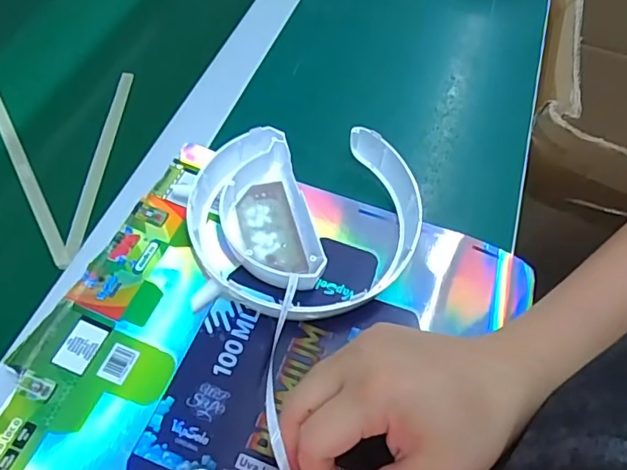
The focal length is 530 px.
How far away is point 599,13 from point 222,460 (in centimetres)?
84.8

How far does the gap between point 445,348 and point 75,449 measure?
0.211 metres

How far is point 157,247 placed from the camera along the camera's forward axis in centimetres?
37.1

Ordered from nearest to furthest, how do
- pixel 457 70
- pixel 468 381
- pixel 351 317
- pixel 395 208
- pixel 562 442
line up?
pixel 562 442, pixel 468 381, pixel 351 317, pixel 395 208, pixel 457 70

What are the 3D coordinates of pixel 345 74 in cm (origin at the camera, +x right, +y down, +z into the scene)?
(3.0, -15.2, 50.2)

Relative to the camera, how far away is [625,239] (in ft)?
1.069

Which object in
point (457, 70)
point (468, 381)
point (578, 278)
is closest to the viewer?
point (468, 381)

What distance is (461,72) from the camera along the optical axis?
0.502 m

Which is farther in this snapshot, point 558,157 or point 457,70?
point 457,70

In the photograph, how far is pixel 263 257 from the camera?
0.366 meters

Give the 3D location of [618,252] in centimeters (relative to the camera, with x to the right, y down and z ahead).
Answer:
(18.3, 1.0, 31.8)

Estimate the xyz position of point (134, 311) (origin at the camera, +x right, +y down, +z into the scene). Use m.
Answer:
(-0.116, 0.050, 0.344)

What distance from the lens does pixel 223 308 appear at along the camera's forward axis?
0.351m

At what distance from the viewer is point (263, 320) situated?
1.140 ft

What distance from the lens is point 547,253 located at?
52.0 cm

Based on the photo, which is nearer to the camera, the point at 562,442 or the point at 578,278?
the point at 562,442

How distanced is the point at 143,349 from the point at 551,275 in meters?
0.400

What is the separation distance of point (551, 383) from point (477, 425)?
0.137 feet

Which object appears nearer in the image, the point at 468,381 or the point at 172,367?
the point at 468,381

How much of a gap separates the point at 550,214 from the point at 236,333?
318mm

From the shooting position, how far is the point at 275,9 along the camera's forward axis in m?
0.579

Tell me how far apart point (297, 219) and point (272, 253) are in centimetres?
3.5

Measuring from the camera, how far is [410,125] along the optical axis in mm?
459
